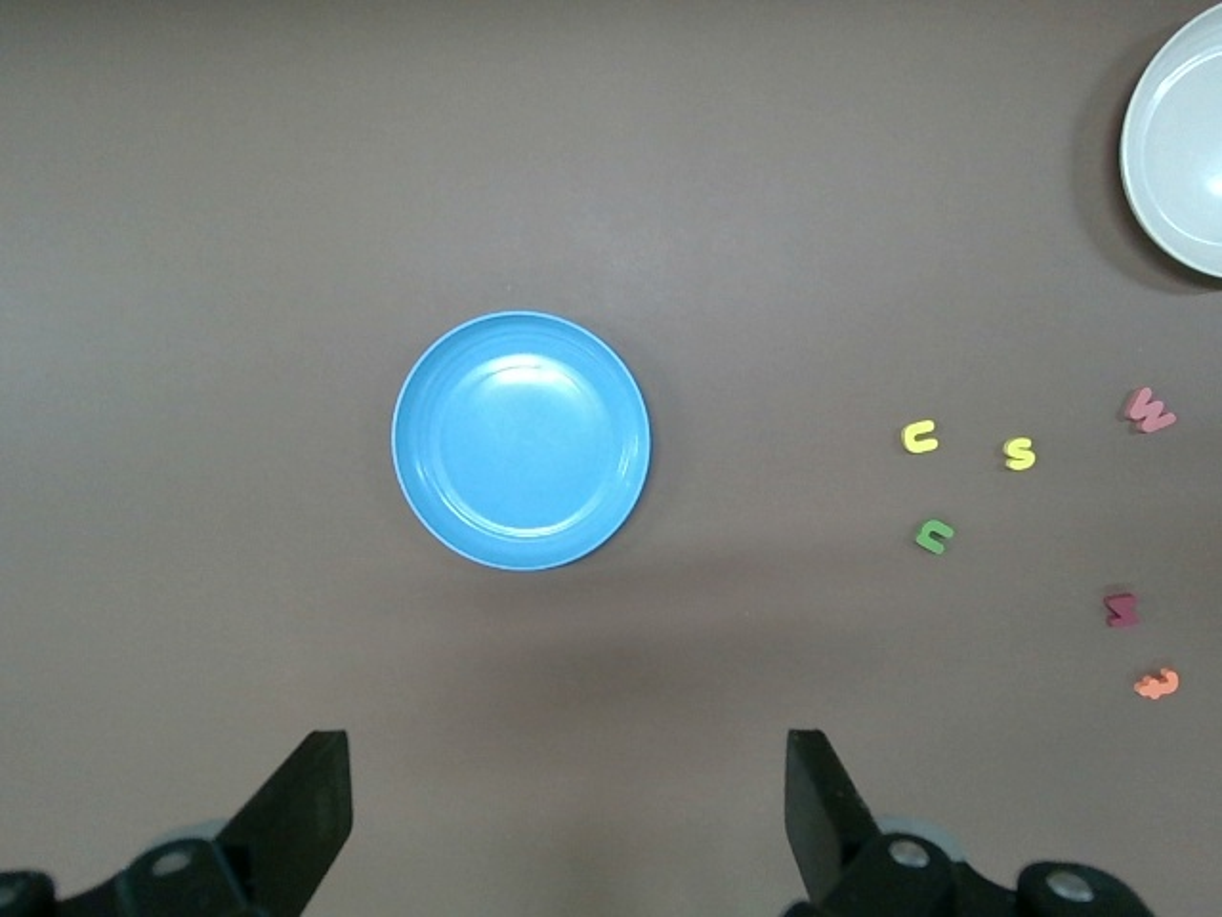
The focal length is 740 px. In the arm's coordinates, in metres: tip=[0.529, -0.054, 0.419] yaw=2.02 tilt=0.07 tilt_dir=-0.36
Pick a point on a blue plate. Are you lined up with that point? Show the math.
Blue plate: at (520, 430)
Going straight down, the gripper lands at: (630, 476)
Error right in the picture: about -0.086 m
Error up in the picture: about 0.036 m
Picture right, in the arm's axes = (cos(yaw), sin(yaw)) = (cos(2.02), sin(2.02)) = (-0.434, 0.901)
Picture up, in the arm's axes = (-sin(yaw), cos(yaw)) = (-0.901, -0.434)
Move = error right * picture right + error up * picture up = -0.086 * (-0.434, 0.901) + 0.036 * (-0.901, -0.434) = (0.005, -0.093) m
New position = tip + move = (0.529, -0.054) + (0.005, -0.093) = (0.534, -0.147) m
Length of the move = sqrt(0.005^2 + (-0.093)^2) = 0.093 m
Lined up (within 0.02 m)? 0.093 >= 0.02, so no
